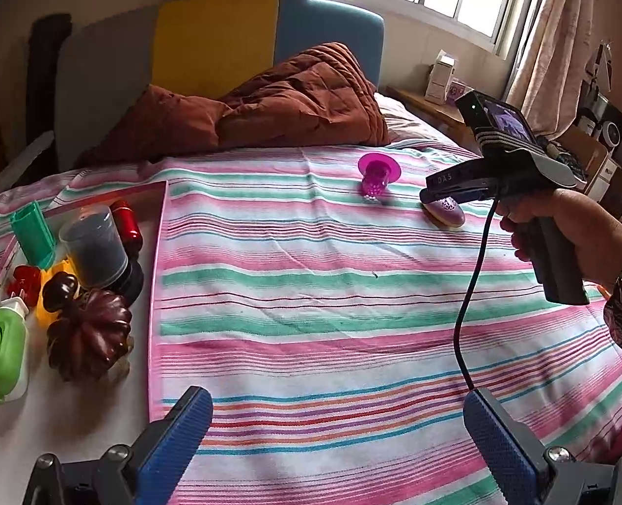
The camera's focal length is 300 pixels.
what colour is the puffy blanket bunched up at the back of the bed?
it's a rusty brown.
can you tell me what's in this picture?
a hand holds a black handheld device with a screen and a cable over a bed with a striped cover, with a tray of assorted objects on the left and two gripper fingers at the bottom.
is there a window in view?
yes, there's part of a window at the top right.
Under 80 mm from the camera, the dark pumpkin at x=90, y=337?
Nope.
